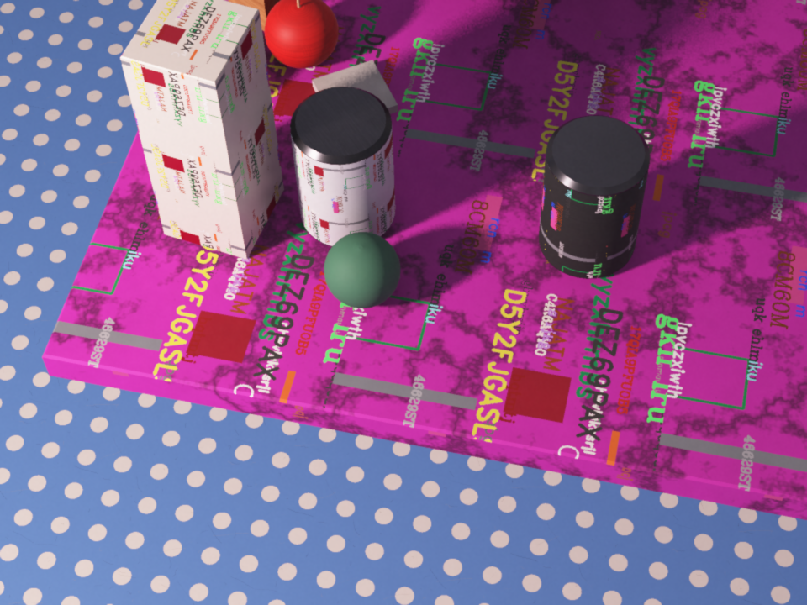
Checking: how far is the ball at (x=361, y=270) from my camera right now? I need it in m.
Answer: 1.112 metres
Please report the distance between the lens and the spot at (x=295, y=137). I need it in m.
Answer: 1.110 metres
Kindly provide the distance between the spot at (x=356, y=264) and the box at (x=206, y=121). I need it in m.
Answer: 0.151 metres
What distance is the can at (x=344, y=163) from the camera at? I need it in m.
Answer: 1.097 metres
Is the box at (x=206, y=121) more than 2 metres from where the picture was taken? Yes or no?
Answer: no
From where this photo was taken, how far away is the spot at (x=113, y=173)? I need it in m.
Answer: 2.336 metres
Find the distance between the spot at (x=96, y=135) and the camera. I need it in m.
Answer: 2.379 metres
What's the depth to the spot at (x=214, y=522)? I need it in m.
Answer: 2.004 metres
